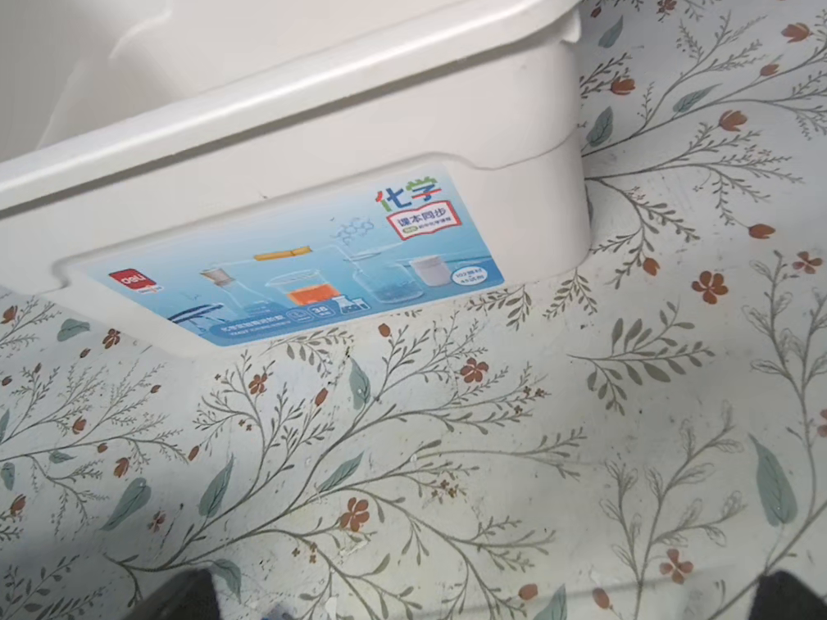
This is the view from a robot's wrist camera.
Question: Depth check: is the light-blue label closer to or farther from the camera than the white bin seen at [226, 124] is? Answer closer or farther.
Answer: farther

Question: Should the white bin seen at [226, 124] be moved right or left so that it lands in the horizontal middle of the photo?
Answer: right

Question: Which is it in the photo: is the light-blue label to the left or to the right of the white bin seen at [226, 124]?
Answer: right

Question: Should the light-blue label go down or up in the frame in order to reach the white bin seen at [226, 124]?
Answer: up

